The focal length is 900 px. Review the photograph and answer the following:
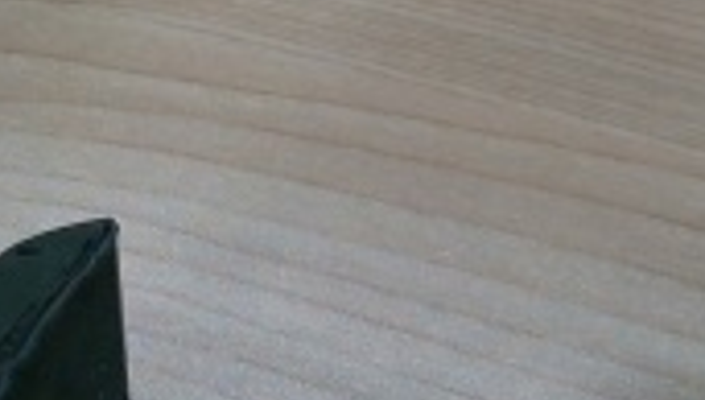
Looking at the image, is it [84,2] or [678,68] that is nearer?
[678,68]

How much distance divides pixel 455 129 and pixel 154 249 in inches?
1.97

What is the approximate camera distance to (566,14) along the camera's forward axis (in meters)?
0.152

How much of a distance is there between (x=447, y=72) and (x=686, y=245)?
0.154ft

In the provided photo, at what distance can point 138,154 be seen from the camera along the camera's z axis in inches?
5.71

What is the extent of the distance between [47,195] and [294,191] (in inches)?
1.56

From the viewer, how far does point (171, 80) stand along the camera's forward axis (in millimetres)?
153

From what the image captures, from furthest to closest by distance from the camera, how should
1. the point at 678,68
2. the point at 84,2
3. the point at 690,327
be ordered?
the point at 84,2 → the point at 678,68 → the point at 690,327

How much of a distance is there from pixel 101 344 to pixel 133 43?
8.5 centimetres

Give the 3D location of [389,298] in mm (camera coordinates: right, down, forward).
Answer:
(5, 14, 127)

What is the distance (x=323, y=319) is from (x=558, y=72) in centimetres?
5.6

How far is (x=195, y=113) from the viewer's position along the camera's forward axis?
0.148 m

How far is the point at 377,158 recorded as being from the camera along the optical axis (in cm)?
14.0

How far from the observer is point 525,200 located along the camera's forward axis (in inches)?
5.26

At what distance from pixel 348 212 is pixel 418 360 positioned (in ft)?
0.085

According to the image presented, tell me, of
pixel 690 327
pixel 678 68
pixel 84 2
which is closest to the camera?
pixel 690 327

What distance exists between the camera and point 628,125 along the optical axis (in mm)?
138

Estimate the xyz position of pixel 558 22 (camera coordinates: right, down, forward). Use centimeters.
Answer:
(3.5, -3.0, 15.1)

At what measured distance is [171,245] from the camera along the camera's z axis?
0.444ft

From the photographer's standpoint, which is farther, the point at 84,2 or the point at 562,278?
the point at 84,2

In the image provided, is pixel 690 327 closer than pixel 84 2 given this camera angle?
Yes

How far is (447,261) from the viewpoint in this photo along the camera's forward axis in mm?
129

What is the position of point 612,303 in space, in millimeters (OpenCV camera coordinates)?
(36, 14, 123)
